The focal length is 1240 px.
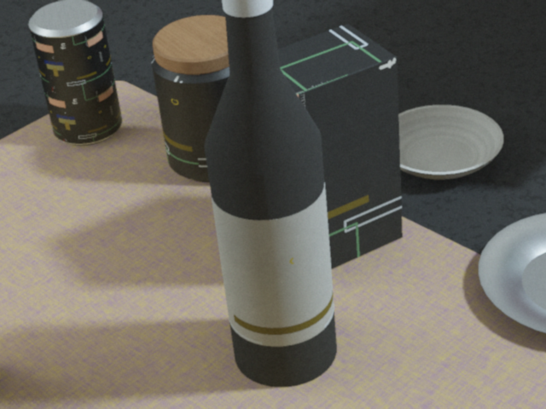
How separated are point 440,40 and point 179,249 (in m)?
0.404

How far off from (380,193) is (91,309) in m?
0.243

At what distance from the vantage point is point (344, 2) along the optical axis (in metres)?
1.352

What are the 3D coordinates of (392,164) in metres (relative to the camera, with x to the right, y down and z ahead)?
(0.092, -0.031, 0.962)

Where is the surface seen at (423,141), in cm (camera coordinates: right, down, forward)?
(13.5, -5.6, 111.3)

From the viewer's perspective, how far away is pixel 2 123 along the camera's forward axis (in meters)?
1.209

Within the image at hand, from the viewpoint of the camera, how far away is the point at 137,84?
4.088 ft

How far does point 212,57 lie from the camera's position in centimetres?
102.3

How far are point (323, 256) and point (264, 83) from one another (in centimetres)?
14.0

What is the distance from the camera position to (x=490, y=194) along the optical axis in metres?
1.048

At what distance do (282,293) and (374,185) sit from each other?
6.56 inches

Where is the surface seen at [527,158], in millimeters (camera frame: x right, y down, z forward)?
(224, -40, 1085)

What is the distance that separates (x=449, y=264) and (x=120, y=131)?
1.200 feet

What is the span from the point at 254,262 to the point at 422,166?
30.9 cm

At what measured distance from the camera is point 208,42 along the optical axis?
1043mm

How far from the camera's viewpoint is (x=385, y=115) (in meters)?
0.933

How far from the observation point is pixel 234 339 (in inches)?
34.94

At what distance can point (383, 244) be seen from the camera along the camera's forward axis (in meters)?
1.002
